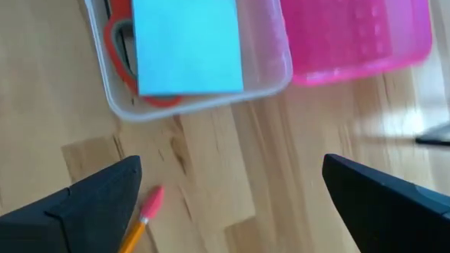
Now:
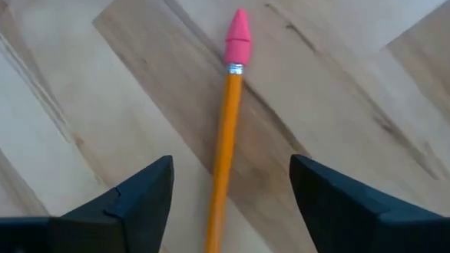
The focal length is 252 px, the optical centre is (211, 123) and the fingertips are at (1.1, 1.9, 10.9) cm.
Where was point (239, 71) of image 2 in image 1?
[146, 221]
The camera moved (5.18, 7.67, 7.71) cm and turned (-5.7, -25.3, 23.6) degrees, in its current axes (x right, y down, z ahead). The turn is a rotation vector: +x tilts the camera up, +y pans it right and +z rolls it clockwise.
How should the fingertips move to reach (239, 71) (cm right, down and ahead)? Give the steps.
Same point in image 1: (146, 221)
Lens distortion: small
Corrected for the turn = (146, 221) rotated by (5.7, 25.3, -23.6) degrees = (296, 189)
Disparity in y = 189 - 71 = 118 px
Pixels from centre = 189 - 123 = 66 px
Depth = (focal length * move down - pixels from centre * move ahead) / disparity = (252 * 7.67 - 66 * 7.71) / 118 = (1932.84 - 508.86) / 118 = 1423.98 / 118 = 12.1 cm
Right of the camera = (x - centre x) * depth / focal length = (239 - 211) * 12.1 / 252 = 1.3 cm
Down from the camera = (y - centre y) * depth / focal length = (71 - 123) * 12.1 / 252 = -2.5 cm
From the fingertips = (right, down, depth) - fingertips = (1.3, -2.5, 12.1) - (1.1, 1.9, 10.9) = (0.2, -4.4, 1.2) cm
Would closing now pinch that exact spot? no
